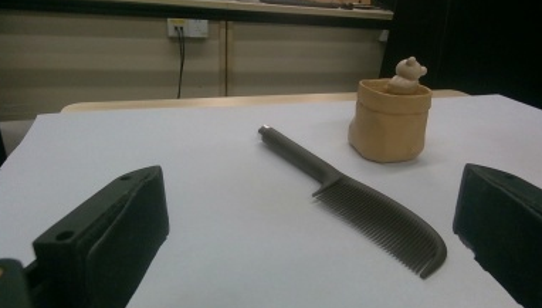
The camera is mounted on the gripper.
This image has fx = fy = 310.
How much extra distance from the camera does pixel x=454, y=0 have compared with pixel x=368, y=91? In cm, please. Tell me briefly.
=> Around 98.2 centimetres, I think.
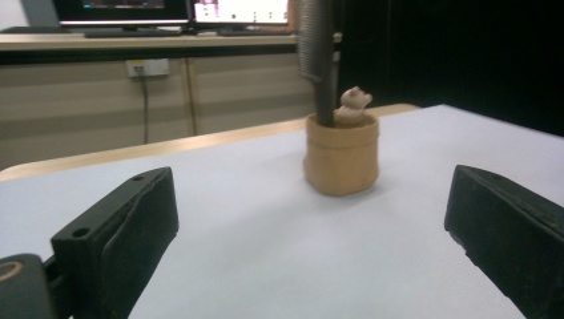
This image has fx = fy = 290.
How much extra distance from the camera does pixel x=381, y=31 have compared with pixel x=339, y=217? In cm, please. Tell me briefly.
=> Around 109.0 centimetres, I think.
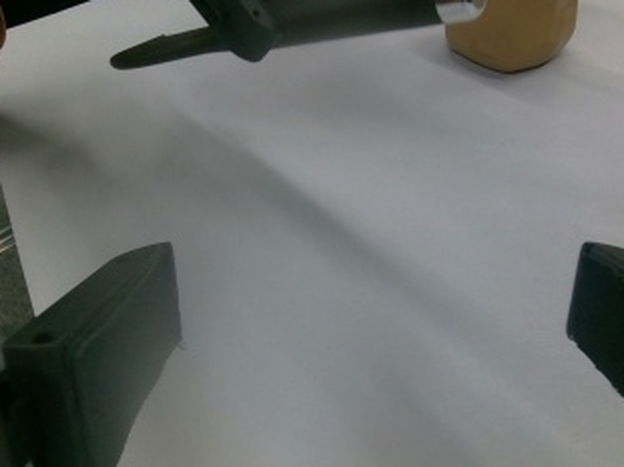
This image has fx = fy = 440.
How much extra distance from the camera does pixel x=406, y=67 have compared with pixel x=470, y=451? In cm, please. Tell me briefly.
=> Around 15.6 centimetres, I think.
